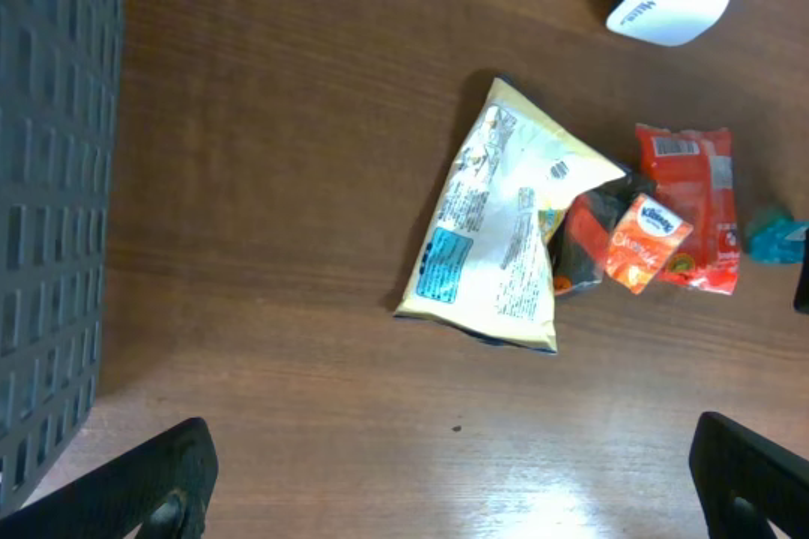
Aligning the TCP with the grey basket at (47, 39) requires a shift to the left.
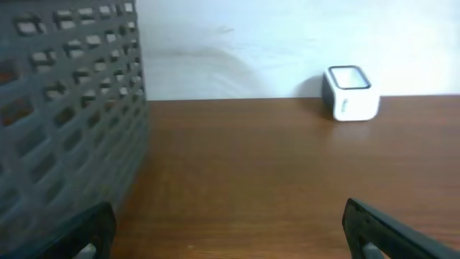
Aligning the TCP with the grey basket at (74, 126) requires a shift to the left.
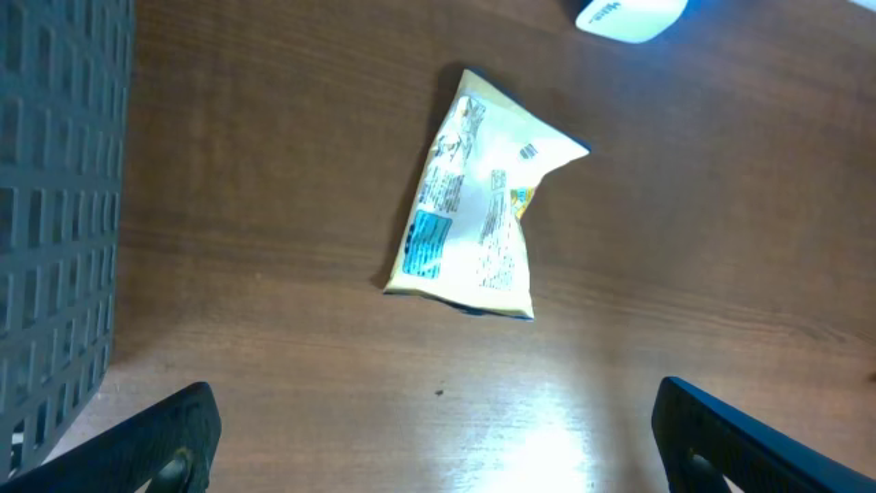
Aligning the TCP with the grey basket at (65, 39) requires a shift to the left.
